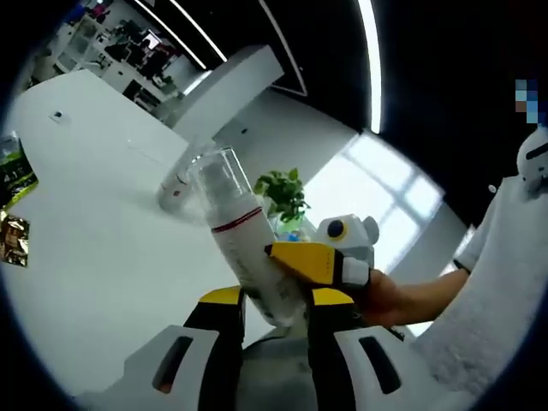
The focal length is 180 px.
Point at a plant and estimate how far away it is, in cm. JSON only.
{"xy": [280, 186], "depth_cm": 113.3}
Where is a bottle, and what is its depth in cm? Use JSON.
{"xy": [236, 218], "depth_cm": 9.2}
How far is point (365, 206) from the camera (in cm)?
231.5
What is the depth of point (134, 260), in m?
0.20
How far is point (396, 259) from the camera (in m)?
1.94
